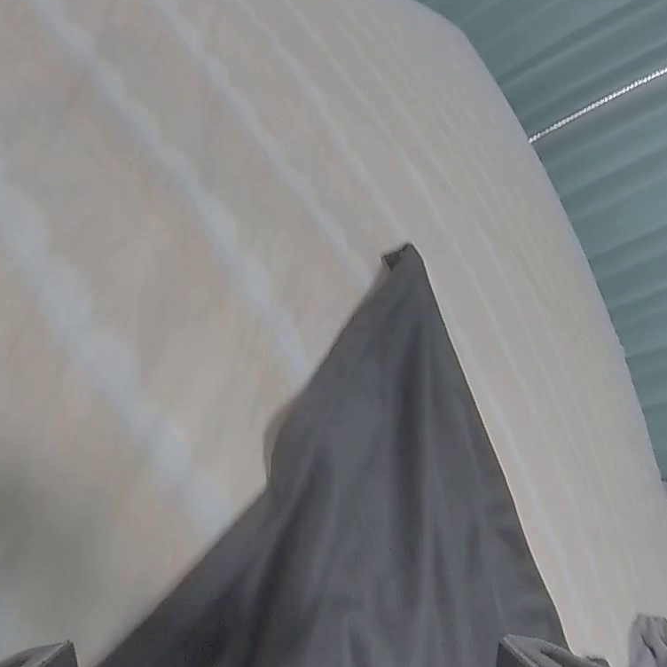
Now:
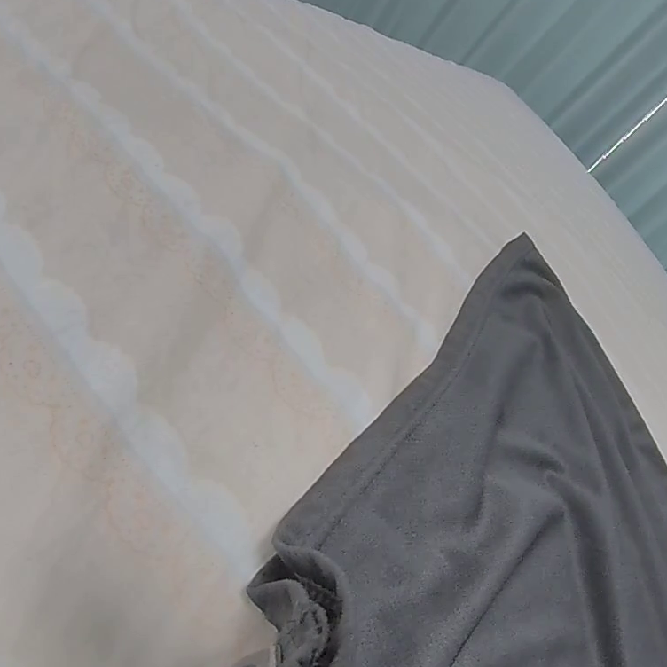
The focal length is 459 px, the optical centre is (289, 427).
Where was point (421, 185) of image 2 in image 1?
[260, 163]
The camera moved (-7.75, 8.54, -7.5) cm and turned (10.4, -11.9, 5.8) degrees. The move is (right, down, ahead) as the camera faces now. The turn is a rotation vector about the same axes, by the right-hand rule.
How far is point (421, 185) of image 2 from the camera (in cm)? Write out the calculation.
In image 1: (260, 163)
Lens distortion: too large to triangulate
Estimated depth ~ 31.0 cm
